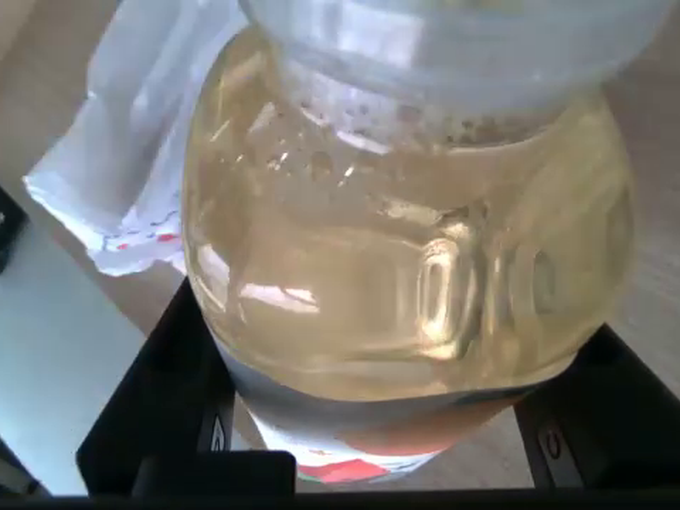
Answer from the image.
Depth of point (505, 434) from the viewer?
Approx. 28.4 cm
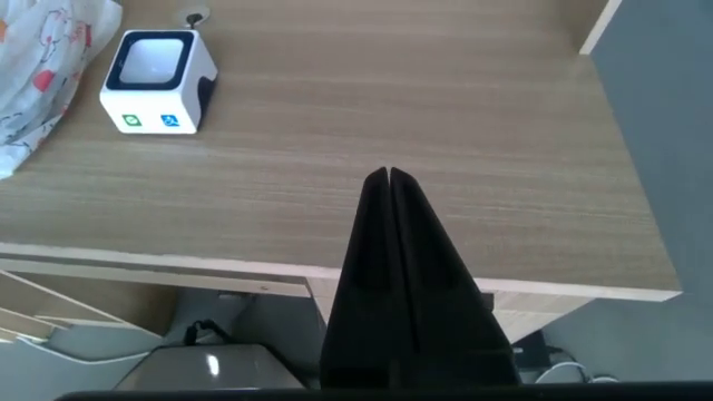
Depth of point (126, 370) from the viewer?
Approx. 95.5 cm
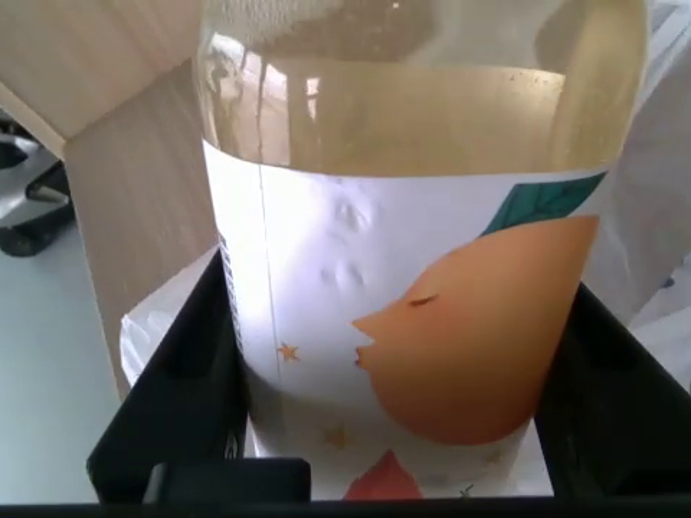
Depth of point (677, 465) from the viewer?
Approx. 6.6 cm
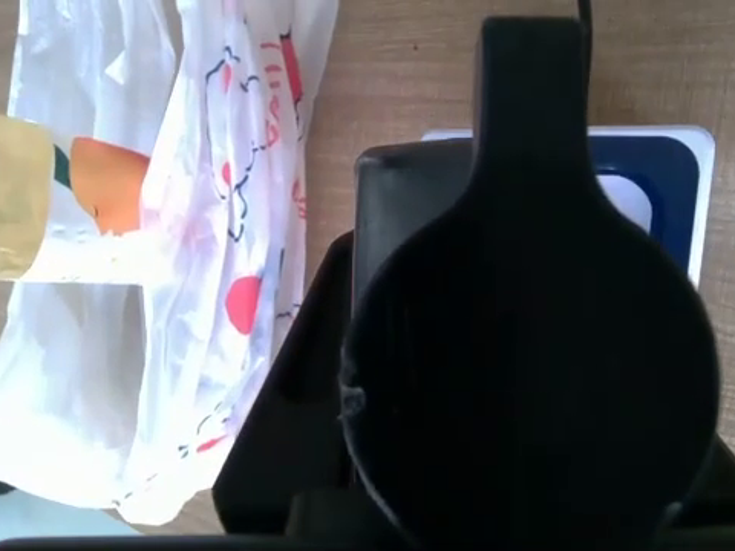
Depth of point (305, 110) from the viewer?
Approx. 26.0 cm
